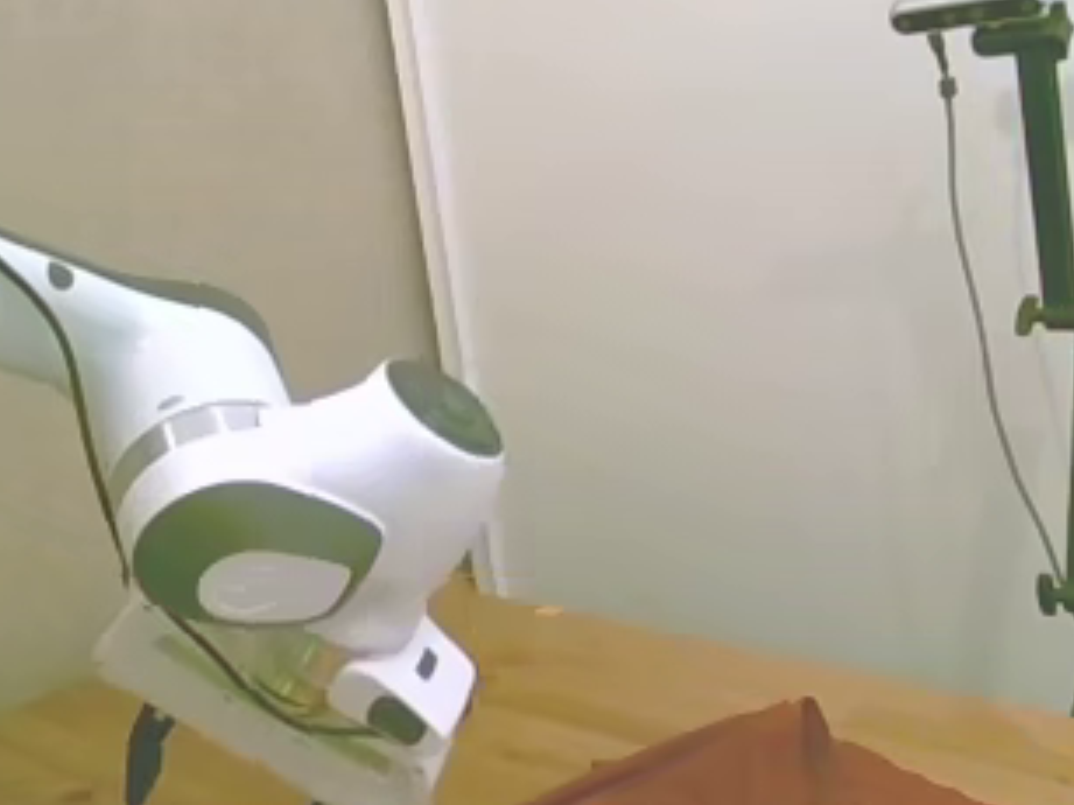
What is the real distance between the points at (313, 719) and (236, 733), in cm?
4.6
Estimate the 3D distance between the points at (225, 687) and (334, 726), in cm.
6.2
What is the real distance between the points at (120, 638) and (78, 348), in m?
0.178
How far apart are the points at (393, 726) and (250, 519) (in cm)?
17.1
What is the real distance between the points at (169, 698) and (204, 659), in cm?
3.4
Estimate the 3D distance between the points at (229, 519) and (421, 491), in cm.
9.2
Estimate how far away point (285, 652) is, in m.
0.687
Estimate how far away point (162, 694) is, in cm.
74.8
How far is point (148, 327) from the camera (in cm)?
65.3
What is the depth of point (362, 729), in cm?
71.5
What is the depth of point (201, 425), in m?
0.608
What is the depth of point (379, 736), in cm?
71.6
